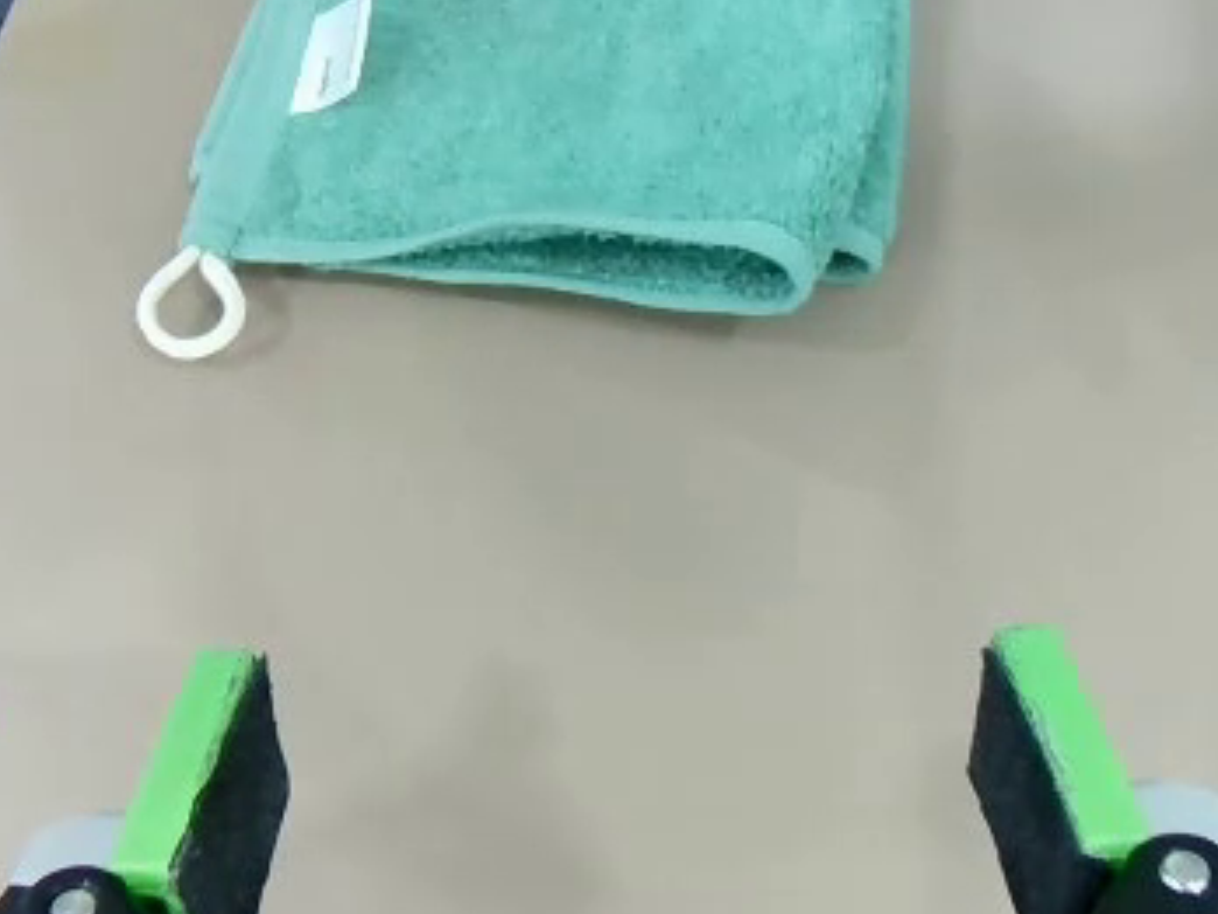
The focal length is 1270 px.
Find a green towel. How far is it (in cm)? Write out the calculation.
Position in the image: (635, 71)
Endpoints: (260, 2), (904, 73)
Size in the image = sqrt((904 - 260)^2 + (73 - 2)^2) = 648 px
Physical size: about 19.9 cm
Distance from the camera = focal length * physical size / size in the image = 1270 * 19.9 / 648 = 39.0 cm
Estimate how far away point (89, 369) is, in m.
0.334
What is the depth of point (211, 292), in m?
0.344
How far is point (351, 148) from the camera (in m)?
0.357
